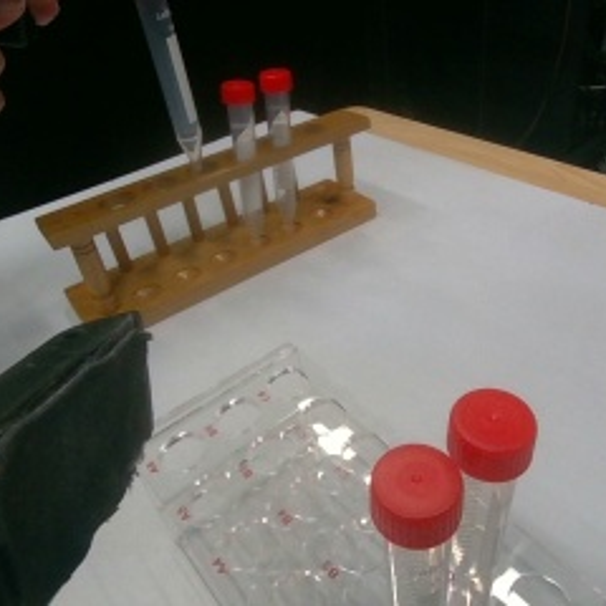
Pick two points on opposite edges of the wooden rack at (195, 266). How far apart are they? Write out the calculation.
True size ≈ 21.7 cm
Edges: (82, 274), (351, 179)
Apparent size = √((351 − 82)² + (274 − 179)²) = 285 px
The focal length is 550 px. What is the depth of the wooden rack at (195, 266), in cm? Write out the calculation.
Distance from the camera = focal length × true size ÷ apparent size = 550 × 21.7 ÷ 285 = 41.9 cm
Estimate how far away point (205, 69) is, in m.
1.26
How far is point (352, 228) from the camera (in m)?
0.46
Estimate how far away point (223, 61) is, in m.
1.29
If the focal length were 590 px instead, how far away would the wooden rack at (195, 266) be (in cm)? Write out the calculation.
Distance from the camera = focal length × true size ÷ apparent size = 590 × 21.7 ÷ 285 = 44.9 cm
